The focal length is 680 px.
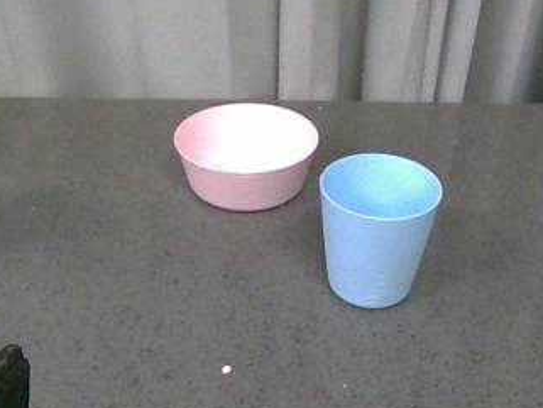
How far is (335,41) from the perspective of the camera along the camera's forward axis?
0.713 meters

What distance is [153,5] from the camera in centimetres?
68.8

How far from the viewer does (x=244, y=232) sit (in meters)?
0.533

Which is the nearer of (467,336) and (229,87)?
(467,336)

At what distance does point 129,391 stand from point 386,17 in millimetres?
462

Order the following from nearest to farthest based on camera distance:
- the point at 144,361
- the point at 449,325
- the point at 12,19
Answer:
the point at 144,361, the point at 449,325, the point at 12,19

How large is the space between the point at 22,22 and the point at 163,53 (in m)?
0.150

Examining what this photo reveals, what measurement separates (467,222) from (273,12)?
30.0 centimetres

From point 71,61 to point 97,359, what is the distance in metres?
0.431

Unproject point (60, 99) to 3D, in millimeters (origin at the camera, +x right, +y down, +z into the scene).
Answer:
(-237, -118, 748)

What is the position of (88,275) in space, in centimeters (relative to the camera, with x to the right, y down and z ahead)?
(-13.3, 5.2, 48.7)

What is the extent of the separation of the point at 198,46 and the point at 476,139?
0.300 metres

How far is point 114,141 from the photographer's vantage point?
0.662 m

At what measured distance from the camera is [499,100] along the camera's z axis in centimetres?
75.5

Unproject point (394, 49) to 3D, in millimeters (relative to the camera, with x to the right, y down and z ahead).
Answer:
(127, -159, 702)

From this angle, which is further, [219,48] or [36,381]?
[219,48]

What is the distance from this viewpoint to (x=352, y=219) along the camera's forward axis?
0.414m

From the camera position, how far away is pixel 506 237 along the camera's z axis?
53.4cm

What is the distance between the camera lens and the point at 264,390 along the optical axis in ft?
1.309

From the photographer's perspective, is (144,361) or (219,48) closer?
(144,361)

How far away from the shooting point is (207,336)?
43.7cm

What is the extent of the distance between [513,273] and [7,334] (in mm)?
355

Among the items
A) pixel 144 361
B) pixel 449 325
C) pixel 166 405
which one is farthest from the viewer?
pixel 449 325
